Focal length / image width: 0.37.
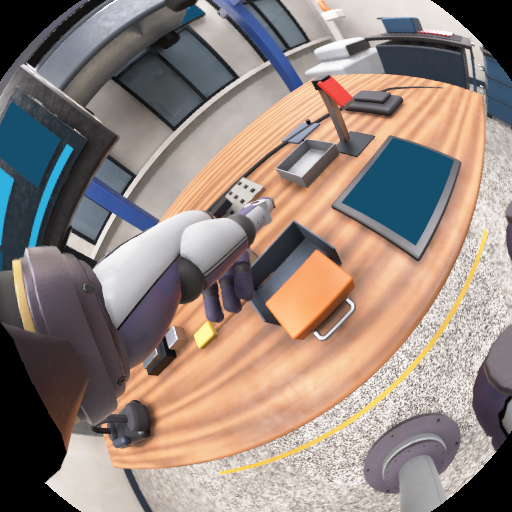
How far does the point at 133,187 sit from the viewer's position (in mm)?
2073

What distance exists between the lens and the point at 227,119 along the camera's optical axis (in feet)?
7.556

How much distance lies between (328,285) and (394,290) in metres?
0.109

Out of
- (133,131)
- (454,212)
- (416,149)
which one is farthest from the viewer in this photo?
(133,131)

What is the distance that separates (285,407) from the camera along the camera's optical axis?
21.9cm

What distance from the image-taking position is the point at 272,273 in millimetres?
339

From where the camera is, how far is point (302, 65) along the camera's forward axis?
2.097 meters

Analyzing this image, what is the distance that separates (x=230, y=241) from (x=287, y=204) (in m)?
0.332

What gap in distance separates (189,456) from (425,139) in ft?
3.034

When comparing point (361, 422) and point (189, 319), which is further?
point (361, 422)

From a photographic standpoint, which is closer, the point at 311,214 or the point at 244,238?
the point at 244,238

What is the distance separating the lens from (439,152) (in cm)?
20.8

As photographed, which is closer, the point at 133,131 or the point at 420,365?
the point at 420,365

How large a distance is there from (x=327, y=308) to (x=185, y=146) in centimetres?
286.4

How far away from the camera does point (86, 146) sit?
0.415 metres

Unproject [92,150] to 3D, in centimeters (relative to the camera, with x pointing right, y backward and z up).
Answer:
(-63.1, -44.0, 40.7)

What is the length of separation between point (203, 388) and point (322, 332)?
0.892 feet

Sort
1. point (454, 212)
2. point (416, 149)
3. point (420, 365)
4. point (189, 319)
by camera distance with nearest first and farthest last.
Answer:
point (454, 212) → point (416, 149) → point (189, 319) → point (420, 365)

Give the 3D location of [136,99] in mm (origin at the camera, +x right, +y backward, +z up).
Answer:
(-1561, -1464, 2044)

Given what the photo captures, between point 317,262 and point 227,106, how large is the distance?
119.05 inches

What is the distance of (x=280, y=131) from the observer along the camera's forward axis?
589 millimetres

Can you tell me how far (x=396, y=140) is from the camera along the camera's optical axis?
0.914 feet

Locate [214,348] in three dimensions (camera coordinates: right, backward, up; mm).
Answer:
(-85, -343, -189)
